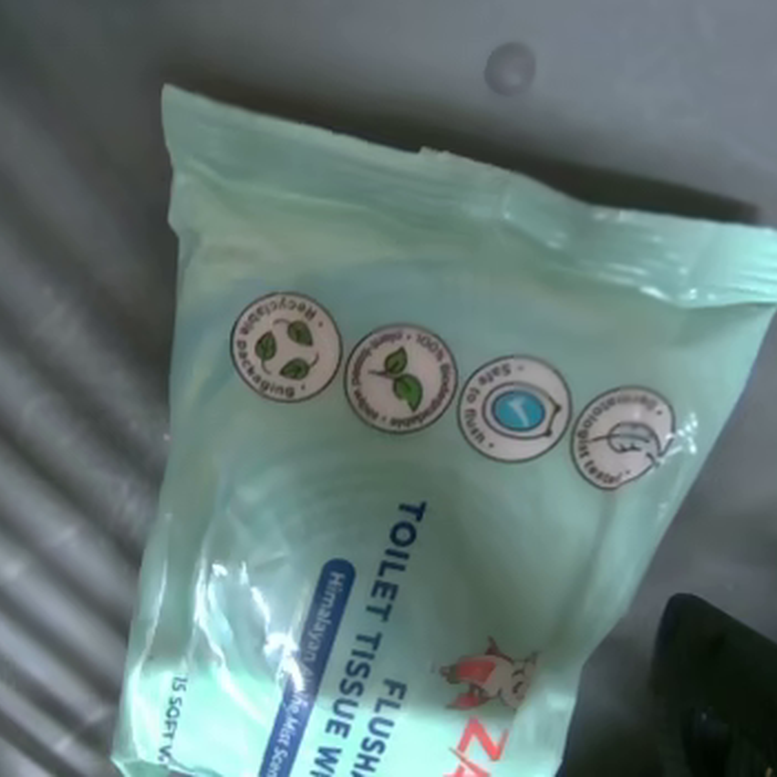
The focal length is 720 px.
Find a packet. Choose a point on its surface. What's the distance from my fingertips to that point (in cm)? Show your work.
Where the fingertips would meet: pixel (297, 635), depth ≈ 9.5 cm
Packet: pixel (465, 344), depth ≈ 9.3 cm
Forward = object depth − fingertip depth = 9.3 − 9.5 = -0.2 cm
Right of the fingertips ≈ 2.2 cm
Down from the fingertips ≈ -3.9 cm
Total distance = √(forward² + right² + down²) = √((-0.2)² + 2.2² + (-3.9)²) = 4.5 cm
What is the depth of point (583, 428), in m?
0.10
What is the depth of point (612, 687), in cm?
13.6
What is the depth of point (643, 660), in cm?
8.8
